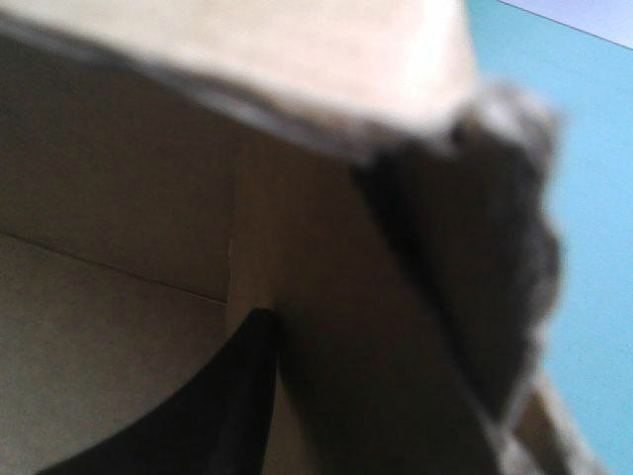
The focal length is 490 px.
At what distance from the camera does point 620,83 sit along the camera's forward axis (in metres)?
0.376

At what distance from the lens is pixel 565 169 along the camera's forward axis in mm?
328

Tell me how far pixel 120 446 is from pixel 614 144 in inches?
14.67

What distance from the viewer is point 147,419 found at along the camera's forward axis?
2.87 inches

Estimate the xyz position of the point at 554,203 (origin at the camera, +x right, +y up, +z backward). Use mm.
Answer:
(152, 7, -314)

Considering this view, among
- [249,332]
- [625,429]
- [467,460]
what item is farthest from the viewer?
[625,429]

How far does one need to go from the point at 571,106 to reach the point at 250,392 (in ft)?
1.166

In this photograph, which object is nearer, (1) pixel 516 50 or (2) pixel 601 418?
(2) pixel 601 418

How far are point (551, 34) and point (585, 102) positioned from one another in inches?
2.92

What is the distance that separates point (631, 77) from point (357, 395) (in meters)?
0.403

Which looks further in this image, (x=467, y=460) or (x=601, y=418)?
(x=601, y=418)

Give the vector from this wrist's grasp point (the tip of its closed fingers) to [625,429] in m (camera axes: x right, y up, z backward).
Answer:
(0.154, -0.076, -0.124)

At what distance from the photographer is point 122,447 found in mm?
64

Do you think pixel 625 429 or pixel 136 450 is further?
pixel 625 429

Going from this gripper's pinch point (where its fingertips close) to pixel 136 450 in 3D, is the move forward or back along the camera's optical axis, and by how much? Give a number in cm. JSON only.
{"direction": "back", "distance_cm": 5.9}

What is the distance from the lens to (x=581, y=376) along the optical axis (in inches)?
10.19

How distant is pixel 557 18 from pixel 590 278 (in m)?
0.237

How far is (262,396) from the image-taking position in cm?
9.7

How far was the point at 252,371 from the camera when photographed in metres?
0.089

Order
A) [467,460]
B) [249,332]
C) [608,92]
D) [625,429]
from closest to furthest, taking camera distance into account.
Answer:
[467,460]
[249,332]
[625,429]
[608,92]

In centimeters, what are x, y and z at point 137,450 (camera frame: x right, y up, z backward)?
(-2.3, -3.0, -6.3)

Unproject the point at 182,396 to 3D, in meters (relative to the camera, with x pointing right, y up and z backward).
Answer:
(-0.021, -0.029, -0.079)

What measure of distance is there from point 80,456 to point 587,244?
12.16 inches

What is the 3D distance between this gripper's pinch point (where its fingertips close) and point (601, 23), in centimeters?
41.9

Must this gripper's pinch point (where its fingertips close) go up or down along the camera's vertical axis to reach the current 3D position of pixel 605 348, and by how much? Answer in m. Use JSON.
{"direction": "down", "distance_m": 0.041}

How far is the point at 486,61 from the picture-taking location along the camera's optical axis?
375mm

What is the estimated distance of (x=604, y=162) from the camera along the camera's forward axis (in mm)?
334
